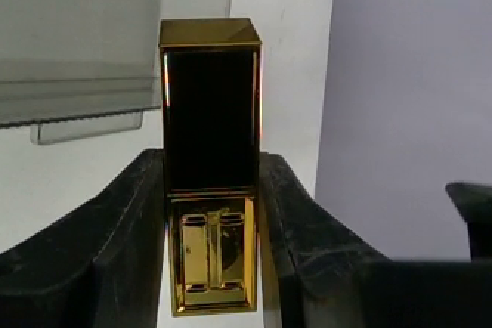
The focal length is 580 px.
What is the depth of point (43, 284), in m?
0.067
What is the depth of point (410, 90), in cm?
74.9
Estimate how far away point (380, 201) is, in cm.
77.4
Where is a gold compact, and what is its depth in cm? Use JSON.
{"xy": [210, 58], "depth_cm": 12.8}
